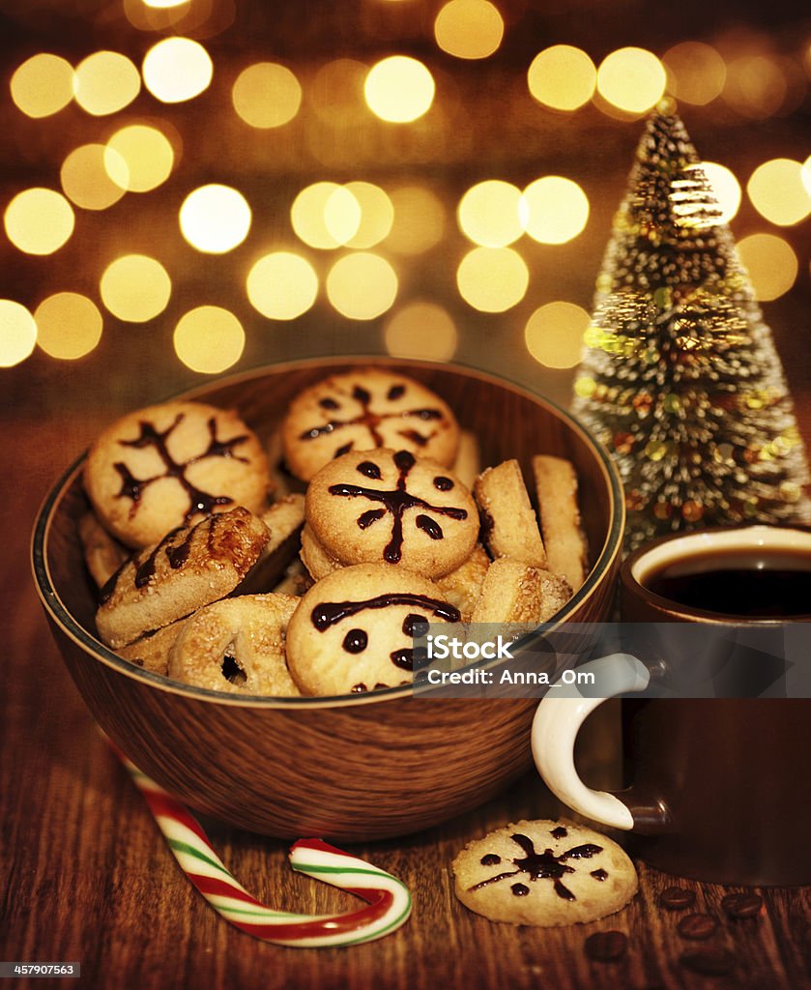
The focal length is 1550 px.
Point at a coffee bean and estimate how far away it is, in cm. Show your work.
Position in the image: (709, 961)
Edge pixels: (679, 960), (734, 962)
Size in the image = √((734 - 679)² + (962 - 960)²) = 55 px
Actual size ≈ 1.4 cm
Depth = focal length × actual size / size in the image = 1550 × 1.4 / 55 = 39.5 cm
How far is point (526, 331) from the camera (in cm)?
56.1
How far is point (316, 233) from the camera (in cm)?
59.9
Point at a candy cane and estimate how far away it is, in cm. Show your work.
Position in the image: (303, 859)
Edge pixels: (113, 746), (395, 928)
Size in the image = √((395 - 113)² + (928 - 746)²) = 336 px
Actual size ≈ 8.8 cm
Depth = focal length × actual size / size in the image = 1550 × 8.8 / 336 = 40.6 cm
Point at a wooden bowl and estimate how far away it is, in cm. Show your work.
Position in the image: (340, 734)
Edge pixels: (134, 761), (618, 488)
Size in the image = √((618 - 134)² + (761 - 488)²) = 556 px
Actual size ≈ 14.3 cm
Depth = focal length × actual size / size in the image = 1550 × 14.3 / 556 = 39.9 cm
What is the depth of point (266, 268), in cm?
59.7
